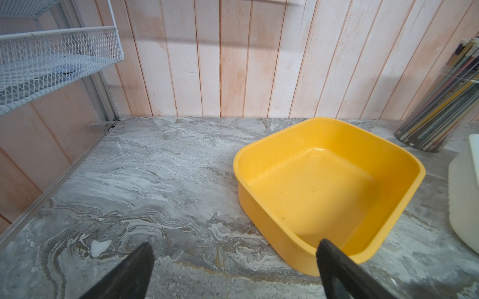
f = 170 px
(1) Would the gripper have to move left or right to meet the yellow tub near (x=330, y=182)?
(a) left
(b) right
Solution: b
(2) please estimate depth for the yellow tub
(a) 48.7 cm
(b) 86.0 cm
(c) 27.6 cm
Solution: c
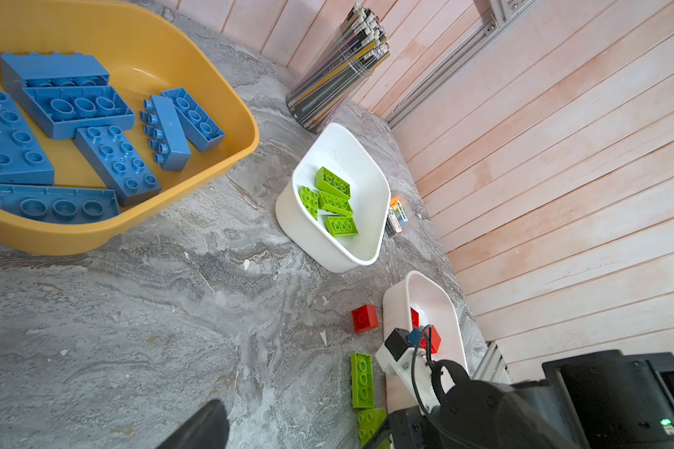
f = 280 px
(3) Would the gripper have to move left or right to meet the red lego near (x=366, y=315)?
(a) right
(b) left
Solution: a
(4) please estimate depth for the yellow tub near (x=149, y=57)
(a) 30.7 cm
(b) 51.8 cm
Solution: a
